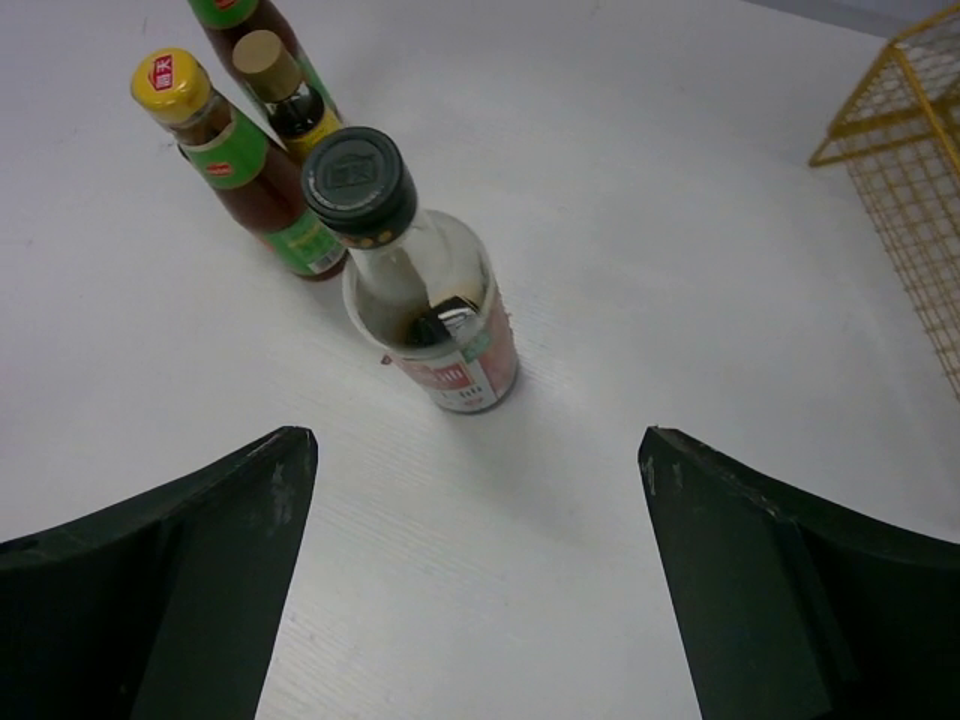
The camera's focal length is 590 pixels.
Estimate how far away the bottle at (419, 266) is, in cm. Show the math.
Actual span ≈ 6.2 cm
Endpoints: (344, 295), (481, 244)
Span in the image = √((481 - 344)² + (295 - 244)²) = 146 px
Distance = focal length · actual span / span in the image = 590 · 6.2 / 146 = 25.1 cm
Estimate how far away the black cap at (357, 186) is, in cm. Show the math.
Actual span ≈ 3.5 cm
Endpoints: (331, 134), (385, 243)
Span in the image = √((385 - 331)² + (243 - 134)²) = 122 px
Distance = focal length · actual span / span in the image = 590 · 3.5 / 122 = 16.9 cm
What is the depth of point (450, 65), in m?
0.469
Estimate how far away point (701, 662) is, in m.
0.110
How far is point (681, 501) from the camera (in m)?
0.120
